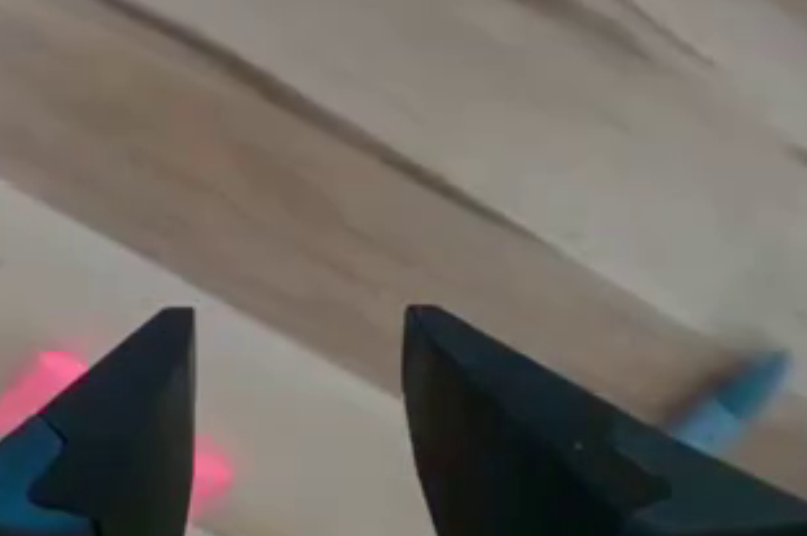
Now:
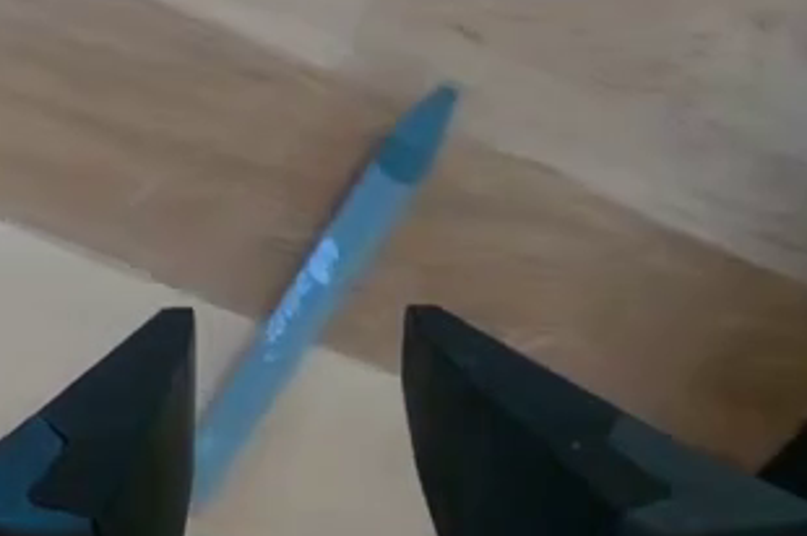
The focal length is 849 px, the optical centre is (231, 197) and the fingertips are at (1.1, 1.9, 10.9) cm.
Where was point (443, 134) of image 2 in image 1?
[776, 384]
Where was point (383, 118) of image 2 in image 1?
[725, 365]
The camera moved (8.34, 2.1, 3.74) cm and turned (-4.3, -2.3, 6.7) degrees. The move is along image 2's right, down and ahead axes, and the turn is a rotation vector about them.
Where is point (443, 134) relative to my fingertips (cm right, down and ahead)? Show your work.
Match in image 1: (776, 384)
Lens distortion: small
Corrected for the turn = (776, 384) rotated by (4.3, 2.3, -6.7) degrees = (834, 255)
Parallax in x = 834 - 443 = 391 px
Pixels from centre = 834 - 231 = 603 px
Depth = (focal length × move right - pixels from centre × move ahead) / parallax = (849 × 8.34 - 603 × 3.74) / 391 = (7080.66 - 2255.22) / 391 = 4825.44 / 391 = 12.3 cm
Right of the camera = (x - centre x) × depth / focal length = (443 - 231) × 12.3 / 849 = 3.1 cm
Down from the camera = (y - centre y) × depth / focal length = (134 - 197) × 12.3 / 849 = -0.9 cm
Offset = (right, down, depth) - fingertips = (3.1, -0.9, 12.3) - (1.1, 1.9, 10.9) = (2.0, -2.8, 1.4) cm
Between the fingers? no
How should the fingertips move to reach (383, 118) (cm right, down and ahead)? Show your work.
Match in image 1: (725, 365)
Lens distortion: small
Corrected for the turn = (725, 365) rotated by (4.3, 2.3, -6.7) degrees = (780, 242)
Parallax in x = 780 - 383 = 397 px
Pixels from centre = 780 - 231 = 549 px
Depth = (focal length × move right - pixels from centre × move ahead) / parallax = (849 × 8.34 - 549 × 3.74) / 397 = (7080.66 - 2053.26) / 397 = 5027.4 / 397 = 12.7 cm
Right of the camera = (x - centre x) × depth / focal length = (383 - 231) × 12.7 / 849 = 2.3 cm
Down from the camera = (y - centre y) × depth / focal length = (118 - 197) × 12.7 / 849 = -1.2 cm
Offset = (right, down, depth) - fingertips = (2.3, -1.2, 12.7) - (1.1, 1.9, 10.9) = (1.2, -3.1, 1.8) cm
Between the fingers? no
